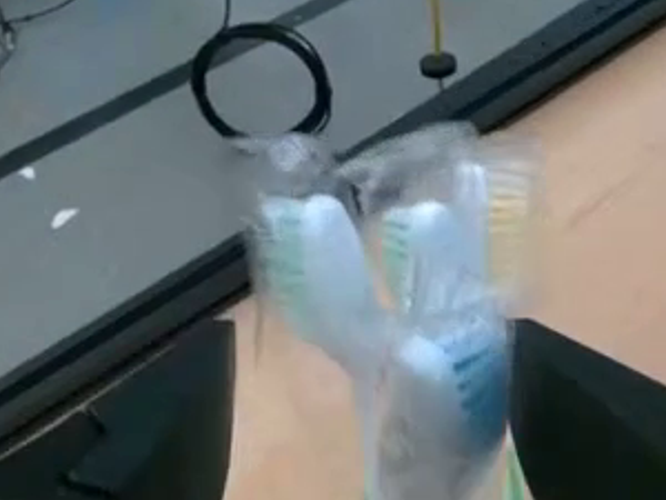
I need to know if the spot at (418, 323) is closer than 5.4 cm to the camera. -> No.
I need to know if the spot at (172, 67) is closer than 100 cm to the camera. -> No.
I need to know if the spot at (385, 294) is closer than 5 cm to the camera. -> No.
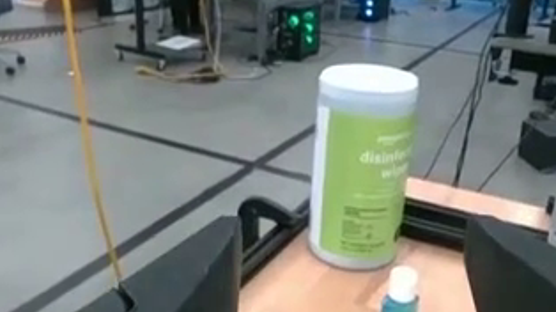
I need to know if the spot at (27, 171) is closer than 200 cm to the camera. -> No.
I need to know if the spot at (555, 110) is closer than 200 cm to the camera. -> No.
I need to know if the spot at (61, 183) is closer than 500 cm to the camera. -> Yes.
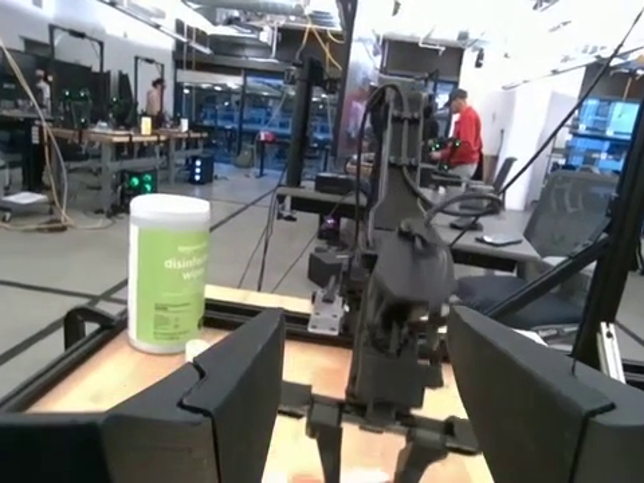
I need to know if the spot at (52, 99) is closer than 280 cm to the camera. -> No.
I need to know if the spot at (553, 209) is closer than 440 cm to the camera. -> Yes.
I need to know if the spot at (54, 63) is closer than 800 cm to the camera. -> Yes.
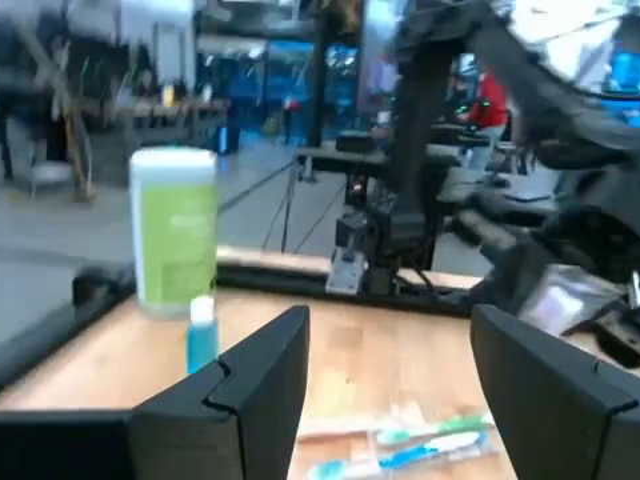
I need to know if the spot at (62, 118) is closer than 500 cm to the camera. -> Yes.
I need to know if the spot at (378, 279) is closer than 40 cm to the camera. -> No.
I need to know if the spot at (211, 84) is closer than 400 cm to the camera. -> No.
